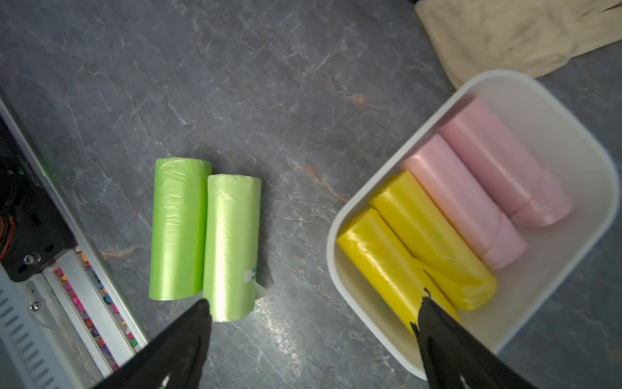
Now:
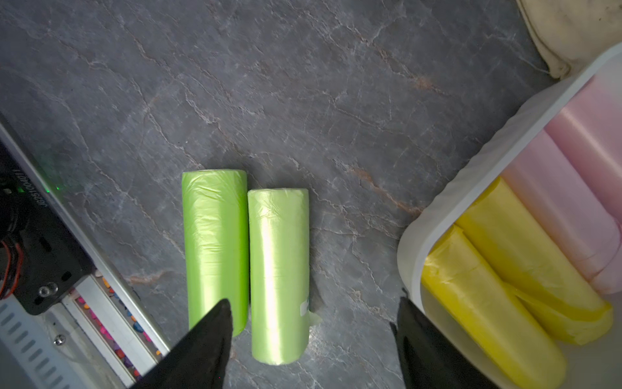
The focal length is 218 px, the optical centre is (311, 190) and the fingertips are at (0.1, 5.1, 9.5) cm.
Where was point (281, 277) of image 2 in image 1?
[229, 246]
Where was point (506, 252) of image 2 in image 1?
[411, 229]
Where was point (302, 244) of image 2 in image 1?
[251, 222]
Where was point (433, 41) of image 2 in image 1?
[368, 68]
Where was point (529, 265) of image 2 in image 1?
[428, 240]
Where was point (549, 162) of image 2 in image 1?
[444, 159]
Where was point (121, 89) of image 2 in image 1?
[116, 95]
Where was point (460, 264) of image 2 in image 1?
[373, 238]
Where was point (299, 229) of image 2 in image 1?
[248, 208]
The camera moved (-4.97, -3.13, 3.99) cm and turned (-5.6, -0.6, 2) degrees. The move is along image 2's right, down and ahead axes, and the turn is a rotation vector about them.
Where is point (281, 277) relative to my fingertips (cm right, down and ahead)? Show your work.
Match in image 1: (229, 246)
Lens distortion: small
With the camera's turn undone = (229, 246) rotated by (5.6, 0.6, -2) degrees = (235, 226)
Shift in y = 226 - 277 = -51 px
Pixels from centre = 226 - 190 = 36 px
Depth = (focal length * move down - pixels from centre * move ahead) / shift = (218 * (-3.13) - 36 * 3.99) / (-51) = (-682.34 - 143.64) / (-51) = -825.98 / (-51) = 16.2 cm
Right of the camera: about -2.3 cm
Down from the camera: about 6.1 cm
Offset = (right, down, depth) - fingertips = (-2.3, 6.1, 16.2) - (0.1, 5.1, 9.5) = (-2.4, 1.0, 6.7) cm
Between the fingers? no
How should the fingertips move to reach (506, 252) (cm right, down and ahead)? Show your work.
Match in image 1: (411, 229)
Lens distortion: small
With the camera's turn undone = (411, 229) rotated by (5.6, 0.6, -2) degrees = (414, 204)
Shift in x = 414 - 506 = -92 px
Pixels from centre = 414 - 311 = 103 px
Depth = (focal length * move right - pixels from centre * move ahead) / shift = (218 * (-4.97) - 103 * 3.99) / (-92) = (-1083.46 - 410.97) / (-92) = -1494.43 / (-92) = 16.2 cm
Right of the camera: about 14.5 cm
Down from the camera: about 4.4 cm
Offset = (right, down, depth) - fingertips = (14.5, 4.4, 16.2) - (0.1, 5.1, 9.5) = (14.4, -0.7, 6.7) cm
Between the fingers? no
